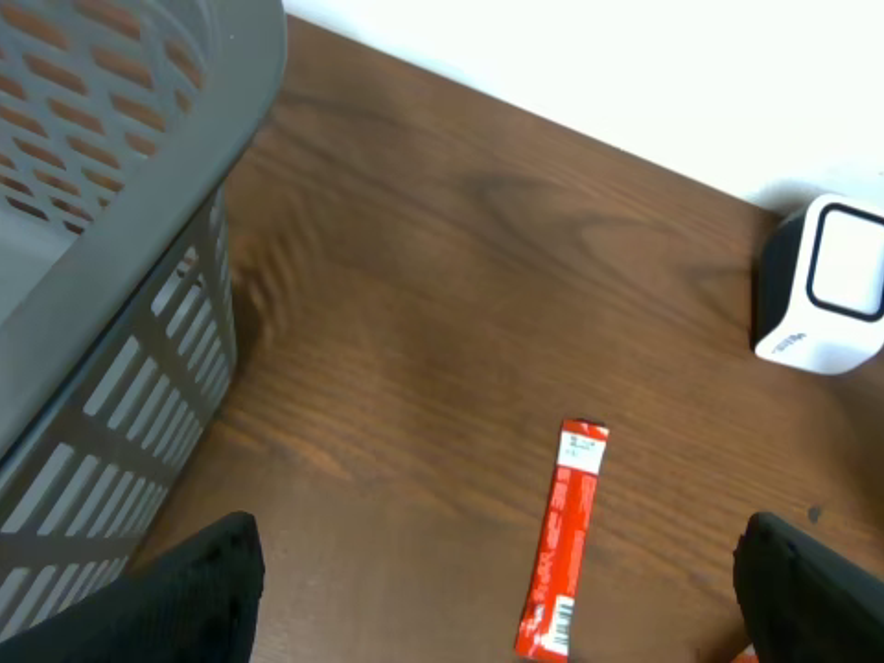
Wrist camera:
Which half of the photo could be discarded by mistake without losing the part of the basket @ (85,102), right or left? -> Right
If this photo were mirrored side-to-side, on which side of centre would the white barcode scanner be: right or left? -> Left
